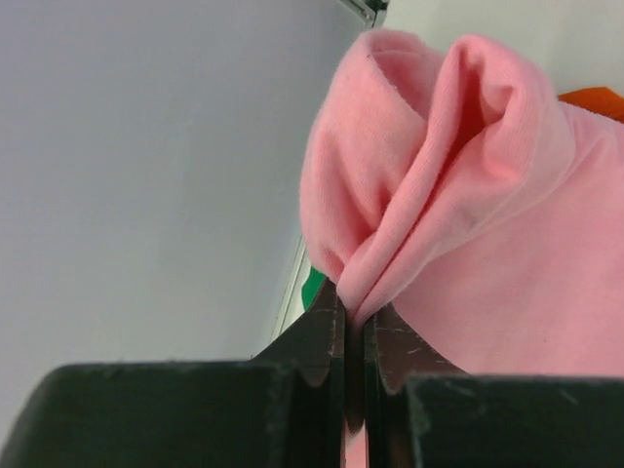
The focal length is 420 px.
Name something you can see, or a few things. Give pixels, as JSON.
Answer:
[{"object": "light pink t-shirt", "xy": [539, 234]}]

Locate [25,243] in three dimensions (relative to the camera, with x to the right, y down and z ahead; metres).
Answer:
(-0.206, 0.007, 0.326)

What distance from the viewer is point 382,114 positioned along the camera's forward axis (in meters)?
0.102

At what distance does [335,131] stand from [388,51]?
0.091 feet

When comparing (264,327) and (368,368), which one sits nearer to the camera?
(368,368)

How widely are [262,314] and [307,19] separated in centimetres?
32.8

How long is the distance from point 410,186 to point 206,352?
16.68 inches

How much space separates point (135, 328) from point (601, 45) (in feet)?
1.446

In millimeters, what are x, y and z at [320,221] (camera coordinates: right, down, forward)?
(2, -3, 112)

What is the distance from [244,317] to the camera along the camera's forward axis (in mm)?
495

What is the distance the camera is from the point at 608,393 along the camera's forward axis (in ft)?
0.098

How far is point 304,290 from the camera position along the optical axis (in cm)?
44.1

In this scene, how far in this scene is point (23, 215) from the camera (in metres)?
0.319

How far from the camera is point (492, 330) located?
0.172 metres

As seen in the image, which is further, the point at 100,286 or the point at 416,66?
the point at 100,286

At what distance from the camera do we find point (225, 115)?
0.398 meters

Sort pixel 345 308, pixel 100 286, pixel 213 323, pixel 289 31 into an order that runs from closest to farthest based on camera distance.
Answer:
pixel 345 308 → pixel 100 286 → pixel 289 31 → pixel 213 323

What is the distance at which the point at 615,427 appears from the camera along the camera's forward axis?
0.028m
